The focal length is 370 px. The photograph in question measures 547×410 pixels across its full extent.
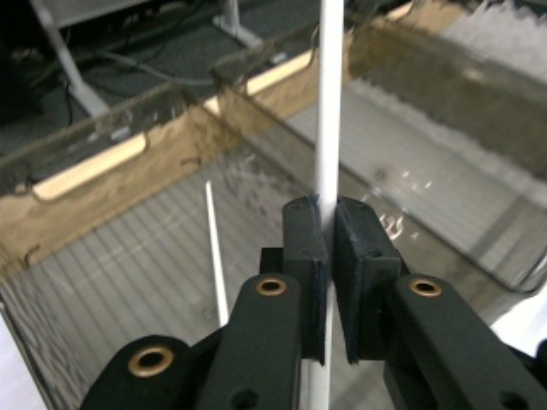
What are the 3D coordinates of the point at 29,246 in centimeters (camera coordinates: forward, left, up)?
(27.4, 17.5, -3.0)

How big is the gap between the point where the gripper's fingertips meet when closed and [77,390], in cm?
16.3

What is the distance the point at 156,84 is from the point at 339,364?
1.514 meters

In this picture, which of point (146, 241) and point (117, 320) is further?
point (146, 241)

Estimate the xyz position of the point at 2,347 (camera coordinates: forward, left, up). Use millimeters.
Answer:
(238, 168, -89)

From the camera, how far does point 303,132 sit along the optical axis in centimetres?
35.2

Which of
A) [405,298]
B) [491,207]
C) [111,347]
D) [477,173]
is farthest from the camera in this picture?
[477,173]

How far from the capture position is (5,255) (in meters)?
0.245

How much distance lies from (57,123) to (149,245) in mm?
1427

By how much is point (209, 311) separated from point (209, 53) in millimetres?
1607

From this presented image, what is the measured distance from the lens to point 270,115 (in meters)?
0.255

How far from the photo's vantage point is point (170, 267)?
0.267 metres

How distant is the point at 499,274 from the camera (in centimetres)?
25.7

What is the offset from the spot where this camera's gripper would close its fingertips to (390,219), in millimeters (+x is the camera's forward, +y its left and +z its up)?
(99, -52, -1)

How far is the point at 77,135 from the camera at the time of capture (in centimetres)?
25.4

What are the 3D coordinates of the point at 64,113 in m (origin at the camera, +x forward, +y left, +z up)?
(1.486, 0.816, 0.358)

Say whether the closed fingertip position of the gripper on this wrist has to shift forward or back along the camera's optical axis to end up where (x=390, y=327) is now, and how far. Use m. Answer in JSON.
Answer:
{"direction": "back", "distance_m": 0.041}

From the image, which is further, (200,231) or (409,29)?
(409,29)

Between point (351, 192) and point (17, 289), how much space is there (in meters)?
0.200

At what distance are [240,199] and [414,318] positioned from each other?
0.805 feet

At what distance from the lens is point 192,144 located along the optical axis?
0.314m

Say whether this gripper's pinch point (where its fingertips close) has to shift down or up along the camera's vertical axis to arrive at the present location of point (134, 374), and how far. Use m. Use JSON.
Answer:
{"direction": "down", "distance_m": 0.016}

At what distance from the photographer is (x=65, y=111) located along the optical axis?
1.490 m

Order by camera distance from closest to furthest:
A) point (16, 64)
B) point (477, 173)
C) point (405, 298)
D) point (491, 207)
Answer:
point (405, 298)
point (491, 207)
point (477, 173)
point (16, 64)

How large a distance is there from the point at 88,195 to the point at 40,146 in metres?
0.053

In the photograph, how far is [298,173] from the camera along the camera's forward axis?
10.39 inches
